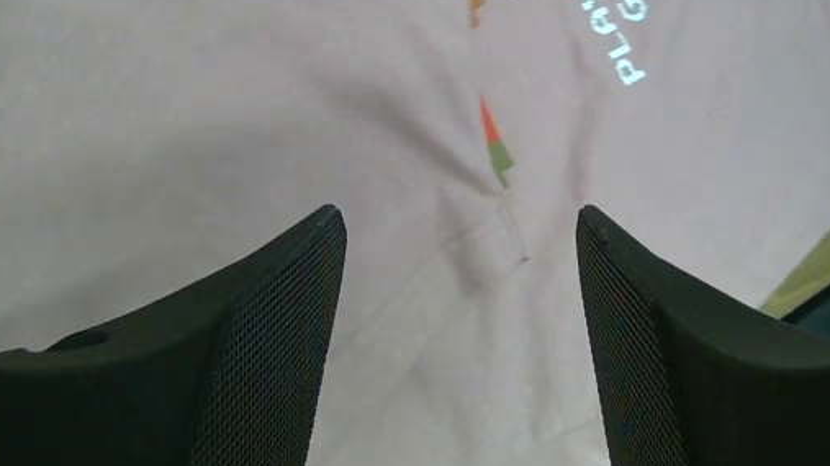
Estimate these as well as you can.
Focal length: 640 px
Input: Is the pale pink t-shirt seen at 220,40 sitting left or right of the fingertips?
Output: Should be left.
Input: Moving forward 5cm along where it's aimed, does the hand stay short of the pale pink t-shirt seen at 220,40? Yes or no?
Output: Yes.
